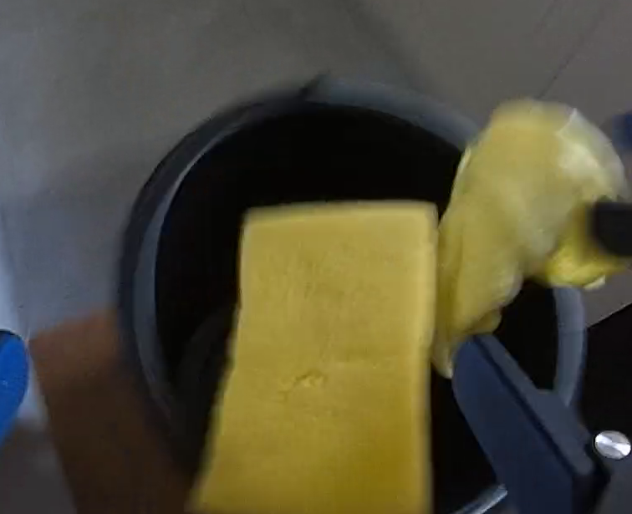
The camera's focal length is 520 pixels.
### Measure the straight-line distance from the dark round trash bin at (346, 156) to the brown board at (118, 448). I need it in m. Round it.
That's roughly 0.30 meters.

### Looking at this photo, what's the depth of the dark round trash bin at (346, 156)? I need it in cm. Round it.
32 centimeters from the camera.

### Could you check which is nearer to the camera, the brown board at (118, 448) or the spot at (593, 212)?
The spot at (593, 212) sits closer.

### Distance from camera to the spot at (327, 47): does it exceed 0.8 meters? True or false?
true

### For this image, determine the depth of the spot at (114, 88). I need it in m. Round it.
Depth: 1.04 meters.

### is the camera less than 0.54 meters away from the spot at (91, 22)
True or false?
false

